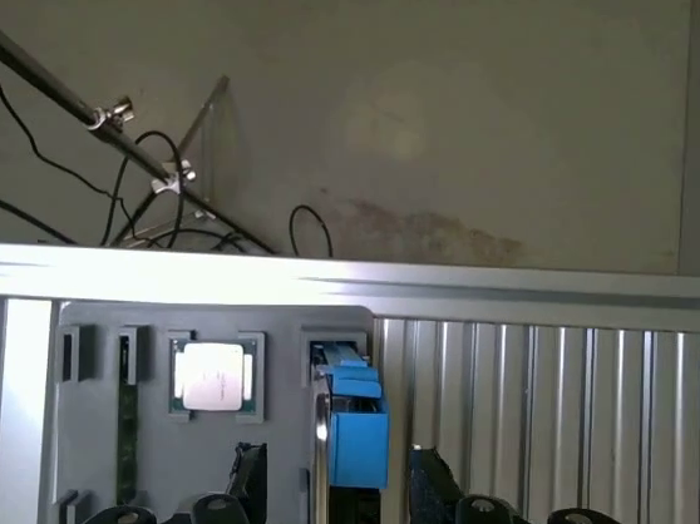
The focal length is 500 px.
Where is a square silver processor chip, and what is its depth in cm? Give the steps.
Location: (211, 375)
Endpoints: (175, 376), (250, 376)
Span in the image = 250 - 175 = 75 px
True span: about 4.8 cm
Distance = focal length * true span / span in the image = 500 * 4.8 / 75 = 32.0 cm
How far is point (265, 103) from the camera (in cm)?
119.4
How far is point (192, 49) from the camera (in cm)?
120.4
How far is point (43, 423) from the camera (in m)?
0.33
